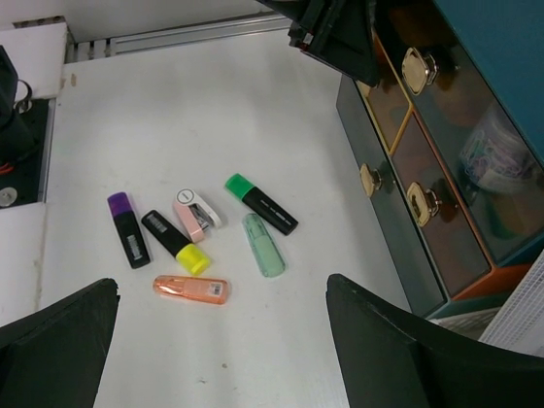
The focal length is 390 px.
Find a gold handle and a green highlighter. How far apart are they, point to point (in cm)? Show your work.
Gold handle: pixel (424, 203), depth ≈ 32.7 cm
Green highlighter: pixel (270, 262), depth ≈ 43.3 cm
Offset across the image ≈ 13.5 cm
Depth offset = 43.3 - 32.7 = 10.6 cm
Straight-line distance = sqrt(offset across the image^2 + depth offset^2) = sqrt(13.5^2 + 10.6^2) = 17.2 cm
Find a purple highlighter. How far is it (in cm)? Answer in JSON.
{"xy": [123, 218], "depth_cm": 47.0}
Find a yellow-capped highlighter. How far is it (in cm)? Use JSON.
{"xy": [173, 240], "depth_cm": 45.3}
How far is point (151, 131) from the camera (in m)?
0.555
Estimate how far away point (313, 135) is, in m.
0.533
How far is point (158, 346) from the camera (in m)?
0.409
